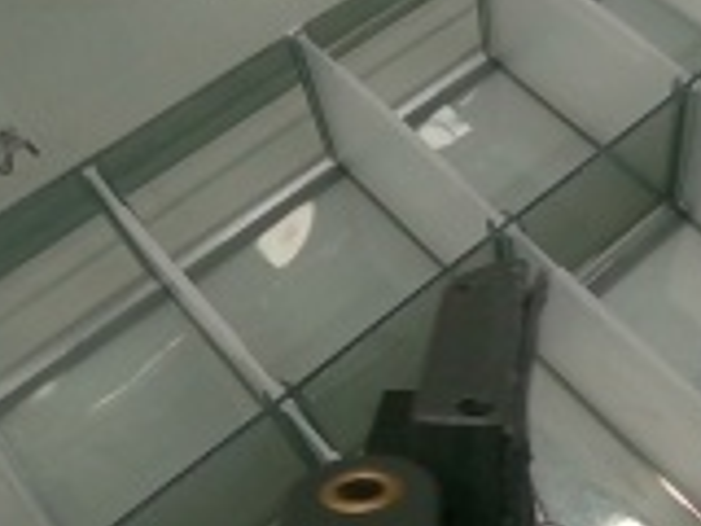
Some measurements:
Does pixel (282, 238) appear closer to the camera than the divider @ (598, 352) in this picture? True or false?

false

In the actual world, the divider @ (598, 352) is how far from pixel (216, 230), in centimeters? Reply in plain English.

Taking depth into account, the divider @ (598, 352) and pixel (216, 230) are 9.7 centimeters apart.

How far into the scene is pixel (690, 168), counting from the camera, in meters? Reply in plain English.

From the lens, pixel (690, 168) is about 0.192 meters away.

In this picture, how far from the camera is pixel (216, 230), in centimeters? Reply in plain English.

Relative to the camera, pixel (216, 230) sits at a depth of 22.3 centimeters.

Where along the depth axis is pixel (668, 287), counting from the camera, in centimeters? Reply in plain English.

From the lens, pixel (668, 287) is about 19.6 centimeters away.

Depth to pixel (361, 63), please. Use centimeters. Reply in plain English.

The depth of pixel (361, 63) is 23.8 centimeters.

